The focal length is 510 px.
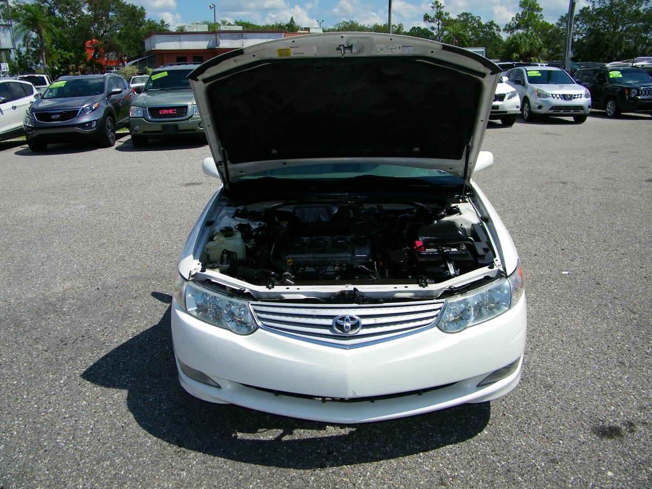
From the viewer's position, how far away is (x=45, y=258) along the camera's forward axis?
5.44m

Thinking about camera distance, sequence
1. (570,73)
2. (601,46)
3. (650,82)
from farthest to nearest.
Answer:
(601,46), (570,73), (650,82)

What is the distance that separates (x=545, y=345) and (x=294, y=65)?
2542 millimetres

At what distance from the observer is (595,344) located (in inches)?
141

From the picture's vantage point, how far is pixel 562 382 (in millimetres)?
3166

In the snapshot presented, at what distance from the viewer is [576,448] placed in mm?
2617

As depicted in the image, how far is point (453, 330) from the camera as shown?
2510 mm

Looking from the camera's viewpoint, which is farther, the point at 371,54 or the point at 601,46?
the point at 601,46

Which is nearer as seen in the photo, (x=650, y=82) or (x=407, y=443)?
(x=407, y=443)

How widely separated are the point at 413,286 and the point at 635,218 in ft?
16.6

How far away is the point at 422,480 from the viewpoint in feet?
8.04

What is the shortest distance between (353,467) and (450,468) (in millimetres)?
476

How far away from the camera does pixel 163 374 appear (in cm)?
331

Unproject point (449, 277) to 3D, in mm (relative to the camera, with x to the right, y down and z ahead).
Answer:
(724, 193, 2984)

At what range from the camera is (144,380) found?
3.26 m

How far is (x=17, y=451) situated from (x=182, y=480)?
95cm

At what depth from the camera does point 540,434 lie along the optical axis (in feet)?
8.92

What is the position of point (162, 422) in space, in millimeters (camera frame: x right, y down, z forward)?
(-926, 1007, 2875)

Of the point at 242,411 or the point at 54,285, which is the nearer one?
the point at 242,411

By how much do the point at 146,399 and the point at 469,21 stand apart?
77.5 metres

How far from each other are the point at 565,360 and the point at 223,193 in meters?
2.65

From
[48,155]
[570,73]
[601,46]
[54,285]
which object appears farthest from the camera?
[601,46]

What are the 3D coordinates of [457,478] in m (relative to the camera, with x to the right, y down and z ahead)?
(0.64, 1.13, 2.45)
